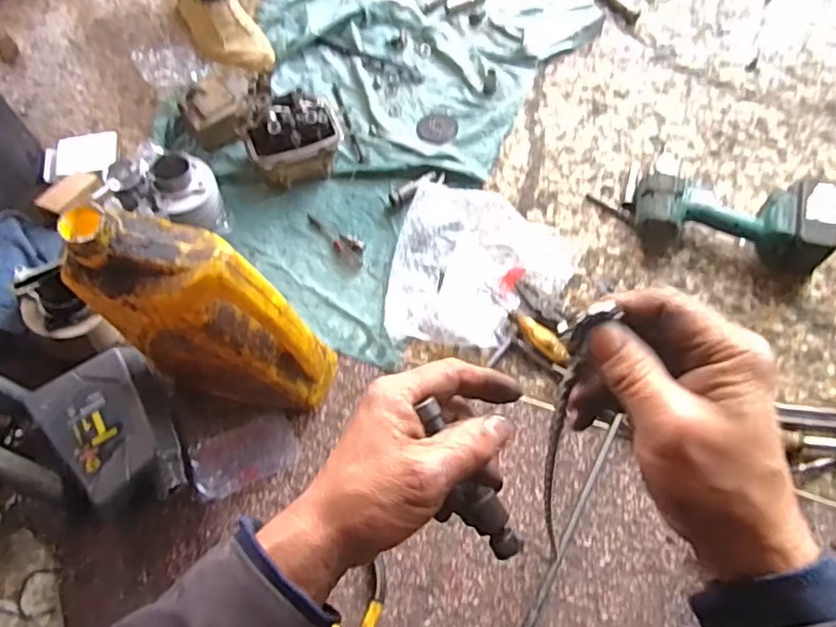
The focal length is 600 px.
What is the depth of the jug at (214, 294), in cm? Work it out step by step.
Endpoints: (84, 204), (313, 410)
Physical size ≈ 33.5 cm
Size in pixels = √((313 - 84)² + (410 - 204)²) = 308 px
Distance from the camera = focal length × physical size / size in pixels = 600 × 33.5 / 308 = 65.3 cm
